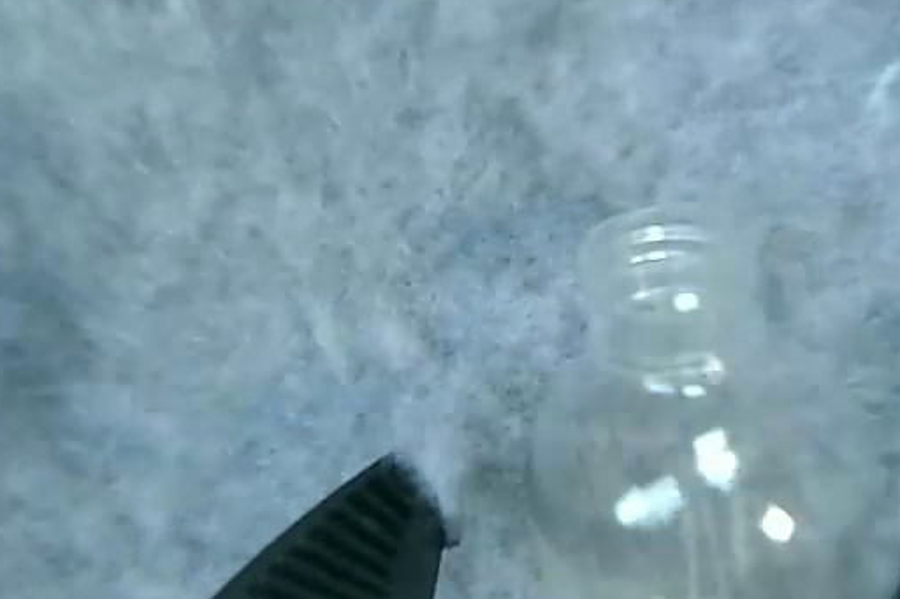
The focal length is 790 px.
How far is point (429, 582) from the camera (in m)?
0.11
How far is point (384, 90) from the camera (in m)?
0.10
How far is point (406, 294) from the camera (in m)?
0.11
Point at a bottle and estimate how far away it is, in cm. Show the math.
Location: (707, 526)
Endpoints: (529, 490), (866, 469)
Apparent span = √((866 − 529)² + (490 − 469)²) = 338 px
Actual span ≈ 5.0 cm
Depth = focal length × actual span / apparent span = 790 × 5.0 / 338 = 11.7 cm
